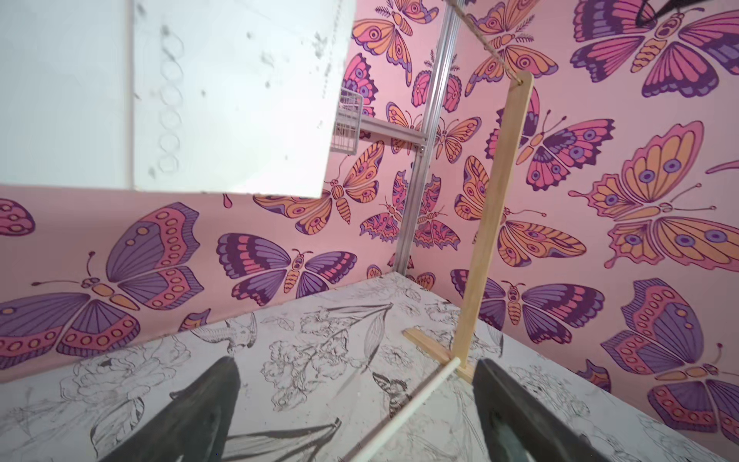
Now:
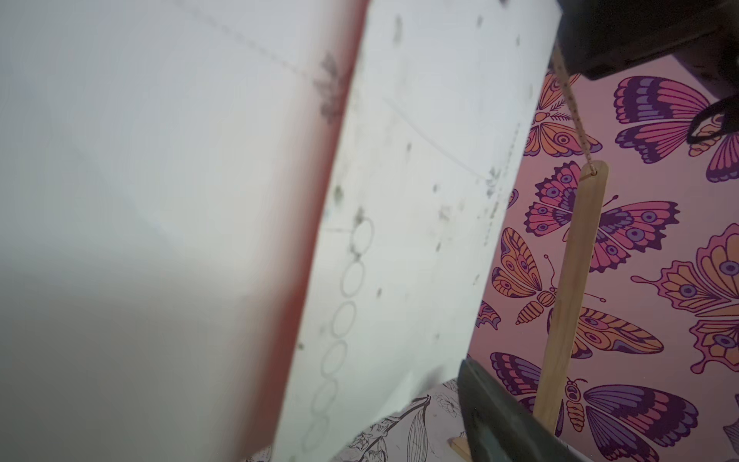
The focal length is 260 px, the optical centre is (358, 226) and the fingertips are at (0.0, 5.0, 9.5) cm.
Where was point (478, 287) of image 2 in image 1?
[322, 131]
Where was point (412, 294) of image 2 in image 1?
[243, 110]
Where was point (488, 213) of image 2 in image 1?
[321, 71]
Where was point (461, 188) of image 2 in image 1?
[282, 42]
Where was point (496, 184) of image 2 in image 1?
[325, 48]
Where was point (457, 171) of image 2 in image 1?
[274, 28]
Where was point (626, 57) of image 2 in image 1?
out of view
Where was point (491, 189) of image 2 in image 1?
[320, 51]
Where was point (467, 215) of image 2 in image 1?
[296, 68]
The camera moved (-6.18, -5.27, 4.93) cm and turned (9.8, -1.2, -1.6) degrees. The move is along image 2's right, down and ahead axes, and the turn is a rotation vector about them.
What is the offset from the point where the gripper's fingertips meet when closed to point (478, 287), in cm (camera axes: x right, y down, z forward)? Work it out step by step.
In image 1: (322, 131)
Lens distortion: small
With the camera's turn undone = (322, 131) rotated by (-9.8, 1.2, 1.6) degrees = (331, 178)
Parallax in x = 331 - 478 = -147 px
Pixels from centre = 331 - 358 = -27 px
Depth = (focal length · move right - pixels from centre · move ahead) / parallax = (260 · (-6.18) - (-27) · 4.93) / (-147) = (-1606.8 - (-133.11)) / (-147) = -1473.69 / (-147) = 10.0 cm
Right of the camera ≈ 4.7 cm
Down from the camera ≈ 2.2 cm
Offset = (right, down, depth) - fingertips = (4.7, 2.2, 10.0) - (0.0, 5.0, 9.5) = (4.7, -2.8, 0.5) cm
Between the fingers? no
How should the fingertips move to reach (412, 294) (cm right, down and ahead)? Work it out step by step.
In image 1: (243, 110)
Lens distortion: small
With the camera's turn undone = (243, 110) rotated by (-9.8, 1.2, 1.6) degrees = (258, 158)
Parallax in x = 258 - 412 = -154 px
Pixels from centre = 258 - 358 = -100 px
Depth = (focal length · move right - pixels from centre · move ahead) / parallax = (260 · (-6.18) - (-100) · 4.93) / (-154) = (-1606.8 - (-493)) / (-154) = -1113.8 / (-154) = 7.2 cm
Right of the camera = (x - centre x) · depth / focal length = (412 - 358) · 7.2 / 260 = 1.5 cm
Down from the camera = (y - centre y) · depth / focal length = (294 - 226) · 7.2 / 260 = 1.9 cm
Offset = (right, down, depth) - fingertips = (1.5, 1.9, 7.2) - (0.0, 5.0, 9.5) = (1.5, -3.1, -2.3) cm
Between the fingers? no
